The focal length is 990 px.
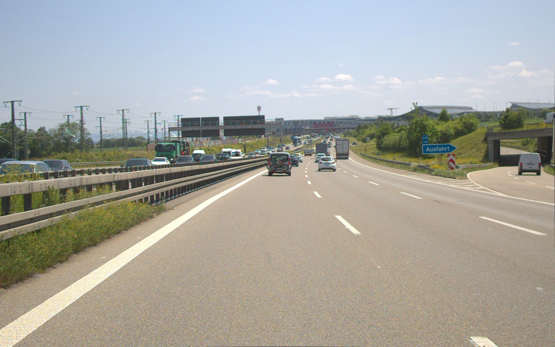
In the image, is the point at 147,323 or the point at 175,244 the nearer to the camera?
the point at 147,323

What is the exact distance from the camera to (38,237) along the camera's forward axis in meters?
13.2

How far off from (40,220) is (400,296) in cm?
618

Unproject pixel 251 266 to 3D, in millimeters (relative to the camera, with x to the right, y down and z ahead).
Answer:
(-338, 1351, 13908)

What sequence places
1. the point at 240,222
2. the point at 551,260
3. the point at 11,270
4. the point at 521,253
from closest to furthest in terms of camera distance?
the point at 11,270 < the point at 551,260 < the point at 521,253 < the point at 240,222

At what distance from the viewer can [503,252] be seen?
1638cm

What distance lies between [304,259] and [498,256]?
325 cm

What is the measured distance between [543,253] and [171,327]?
356 inches

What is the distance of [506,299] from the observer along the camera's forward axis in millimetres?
10877

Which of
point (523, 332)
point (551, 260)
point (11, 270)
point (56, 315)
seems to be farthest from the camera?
point (551, 260)

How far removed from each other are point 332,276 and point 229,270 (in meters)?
1.49

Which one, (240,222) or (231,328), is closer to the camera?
(231,328)

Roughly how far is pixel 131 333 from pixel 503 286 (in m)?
5.31

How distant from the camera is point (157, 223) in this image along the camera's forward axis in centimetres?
2253

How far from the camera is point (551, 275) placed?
43.1 ft

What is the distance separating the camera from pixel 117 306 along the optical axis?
10148mm

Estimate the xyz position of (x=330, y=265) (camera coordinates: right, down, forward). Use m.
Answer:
(0.78, 1.35, 14.17)

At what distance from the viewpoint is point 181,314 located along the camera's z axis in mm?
9727

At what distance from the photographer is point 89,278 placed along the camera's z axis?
12.2 metres

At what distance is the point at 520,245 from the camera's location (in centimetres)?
1764

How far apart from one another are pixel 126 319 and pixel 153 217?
13942 mm

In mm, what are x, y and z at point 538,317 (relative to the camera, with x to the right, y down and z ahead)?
(2556, 1430, 9645)

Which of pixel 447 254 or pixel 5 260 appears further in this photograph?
pixel 447 254
